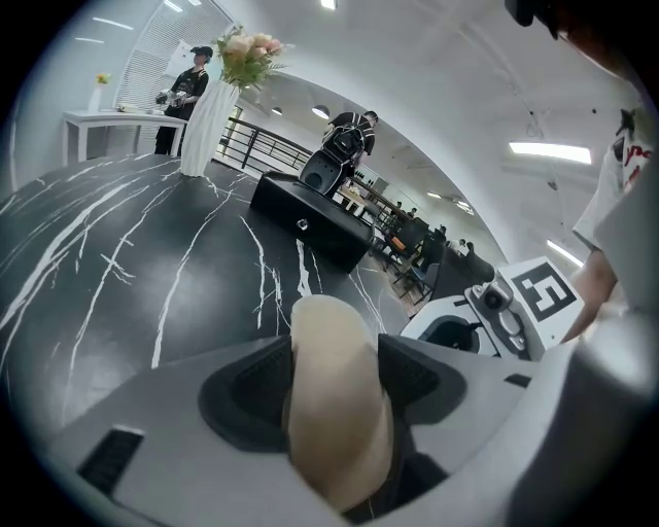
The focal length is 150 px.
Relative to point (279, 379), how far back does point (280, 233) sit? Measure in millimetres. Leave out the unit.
211
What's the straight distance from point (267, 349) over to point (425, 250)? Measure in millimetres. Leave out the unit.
2636
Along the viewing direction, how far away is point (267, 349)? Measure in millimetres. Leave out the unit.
65
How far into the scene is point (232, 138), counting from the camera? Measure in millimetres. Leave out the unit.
2836
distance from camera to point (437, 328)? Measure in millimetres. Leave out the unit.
130
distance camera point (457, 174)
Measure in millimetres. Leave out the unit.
2379
